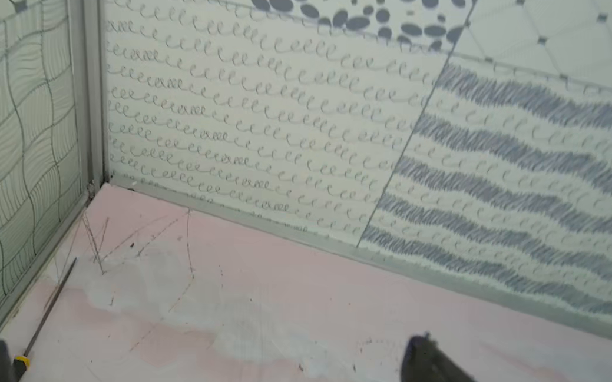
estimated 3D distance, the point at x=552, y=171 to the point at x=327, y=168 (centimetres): 23.7
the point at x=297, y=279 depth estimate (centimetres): 50.2
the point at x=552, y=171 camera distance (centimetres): 51.3
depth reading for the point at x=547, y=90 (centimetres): 45.9
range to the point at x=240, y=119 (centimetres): 48.6
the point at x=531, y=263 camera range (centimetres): 59.1
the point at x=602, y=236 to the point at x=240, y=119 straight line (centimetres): 43.8
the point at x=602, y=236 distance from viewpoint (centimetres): 56.4
